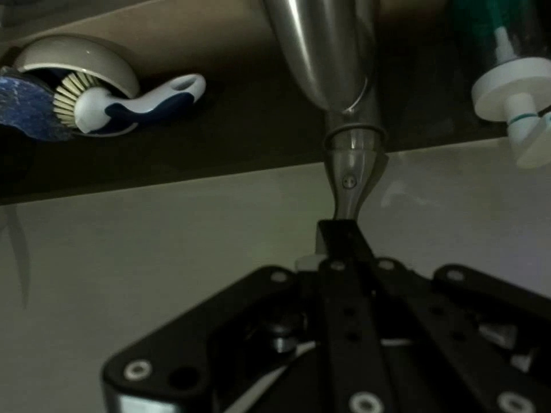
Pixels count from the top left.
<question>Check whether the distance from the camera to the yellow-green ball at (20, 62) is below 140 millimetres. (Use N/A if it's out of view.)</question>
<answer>N/A</answer>
<question>Now determine: the handle at (350, 174) or the spot at pixel (271, 389), which is farther from the camera? (Use N/A if it's out of view.)</question>
<answer>the handle at (350, 174)</answer>
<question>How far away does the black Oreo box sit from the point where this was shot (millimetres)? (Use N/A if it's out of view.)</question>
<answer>N/A</answer>
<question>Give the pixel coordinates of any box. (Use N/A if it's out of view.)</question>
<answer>N/A</answer>
<question>Does this frame include the brush?</question>
<answer>yes</answer>
